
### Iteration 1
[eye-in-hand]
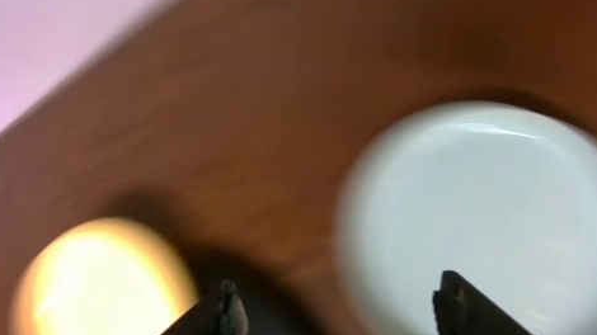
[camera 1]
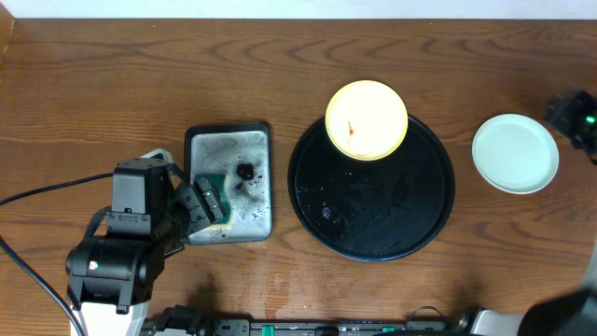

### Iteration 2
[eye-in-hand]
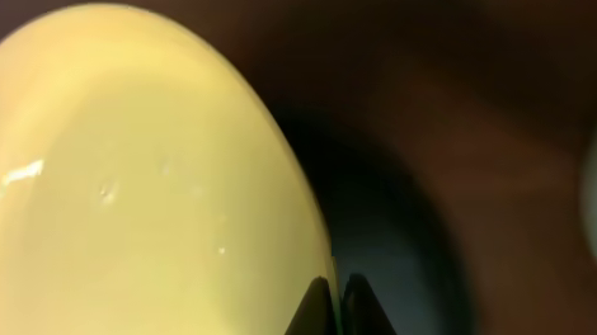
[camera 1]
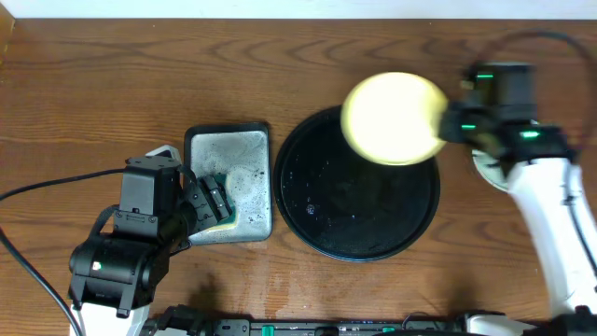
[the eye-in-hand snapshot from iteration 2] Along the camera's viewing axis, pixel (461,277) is two hundred fifty-seven millimetres out.
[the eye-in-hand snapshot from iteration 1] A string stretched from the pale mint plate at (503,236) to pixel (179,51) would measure three hundred sixty-seven millimetres.
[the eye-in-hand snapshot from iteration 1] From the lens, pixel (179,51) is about four hundred fifty-four millimetres away.
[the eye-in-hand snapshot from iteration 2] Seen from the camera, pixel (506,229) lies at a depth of two hundred fifty-two millimetres.
